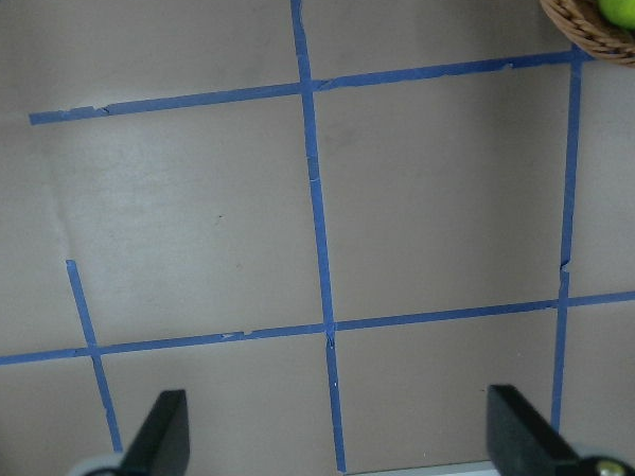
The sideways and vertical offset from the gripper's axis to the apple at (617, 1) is 22.2 centimeters right and 19.9 centimeters up.
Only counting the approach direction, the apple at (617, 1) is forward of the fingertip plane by 22.5 centimeters.
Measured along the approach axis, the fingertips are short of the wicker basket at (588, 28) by 21.5 centimeters.
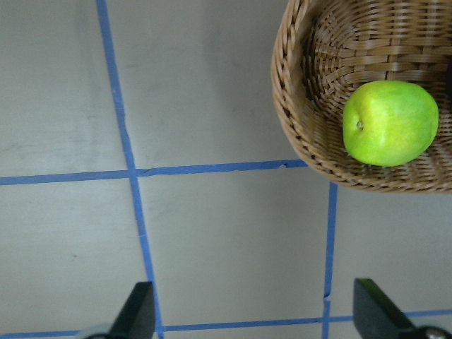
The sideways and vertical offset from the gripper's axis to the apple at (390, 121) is 13.0 centimeters right and 8.7 centimeters up.
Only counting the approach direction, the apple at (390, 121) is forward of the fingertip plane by 13.8 centimeters.
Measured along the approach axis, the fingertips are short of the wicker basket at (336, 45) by 18.9 centimeters.
